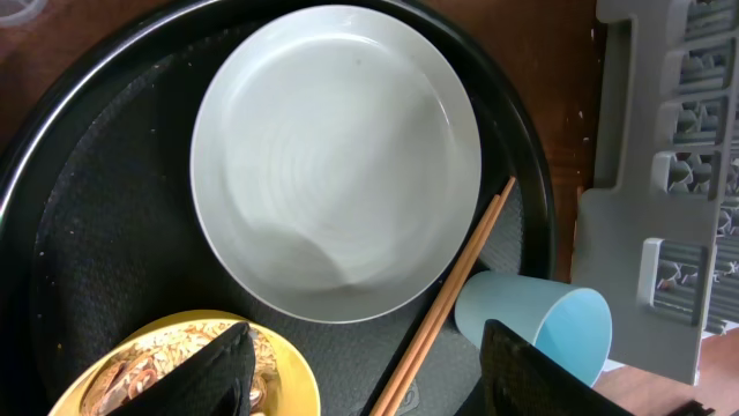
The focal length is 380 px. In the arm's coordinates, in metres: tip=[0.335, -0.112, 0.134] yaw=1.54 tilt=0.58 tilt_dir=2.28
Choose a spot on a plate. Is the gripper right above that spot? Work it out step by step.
Plate: pixel (335, 156)
Where the gripper would land: (265, 248)
Offset right in the image ≈ 0.043 m
Offset up in the image ≈ 0.054 m
Image right, in the arm's axes = (cos(yaw), sin(yaw)) = (cos(1.54), sin(1.54)) = (0.031, 1.000)
Image up, in the arm's axes = (-sin(yaw), cos(yaw)) = (-1.000, 0.031)
Move = offset right × image right + offset up × image up = 0.043 × (0.031, 1.000) + 0.054 × (-1.000, 0.031) = (-0.053, 0.045) m
New position = tip + move = (0.335, -0.112) + (-0.053, 0.045) = (0.282, -0.067) m
Distance to move = √((-0.053)² + 0.045²) = 0.070 m
Lined up (within 0.02 m)? 0.070 ≥ 0.02, so no
